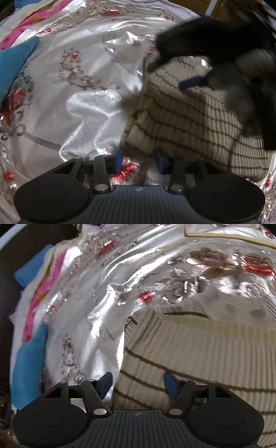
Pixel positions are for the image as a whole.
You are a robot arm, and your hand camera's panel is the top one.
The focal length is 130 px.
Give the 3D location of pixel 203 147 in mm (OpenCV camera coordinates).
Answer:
(105, 46, 188)

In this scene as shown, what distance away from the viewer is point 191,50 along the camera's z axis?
0.126 meters

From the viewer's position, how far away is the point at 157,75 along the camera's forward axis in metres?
0.233

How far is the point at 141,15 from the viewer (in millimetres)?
441

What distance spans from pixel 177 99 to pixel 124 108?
0.307 feet

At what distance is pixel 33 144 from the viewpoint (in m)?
0.134

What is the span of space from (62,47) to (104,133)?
26.9cm

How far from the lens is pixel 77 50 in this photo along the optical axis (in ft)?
0.820

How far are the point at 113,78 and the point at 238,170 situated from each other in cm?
29.4

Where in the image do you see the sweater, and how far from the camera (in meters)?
(189, 117), 0.208 meters

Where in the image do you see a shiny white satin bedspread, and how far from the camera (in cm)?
(83, 106), 17.6 cm

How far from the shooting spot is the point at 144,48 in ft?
0.991

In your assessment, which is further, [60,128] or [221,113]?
[221,113]

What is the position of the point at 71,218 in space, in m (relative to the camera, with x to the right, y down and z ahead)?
(-0.028, 0.041, 0.036)

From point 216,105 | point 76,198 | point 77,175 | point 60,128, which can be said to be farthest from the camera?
point 216,105

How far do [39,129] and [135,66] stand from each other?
0.221 m

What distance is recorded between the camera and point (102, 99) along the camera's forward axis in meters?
0.195

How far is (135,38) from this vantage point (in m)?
0.316

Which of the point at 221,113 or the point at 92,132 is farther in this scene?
the point at 221,113
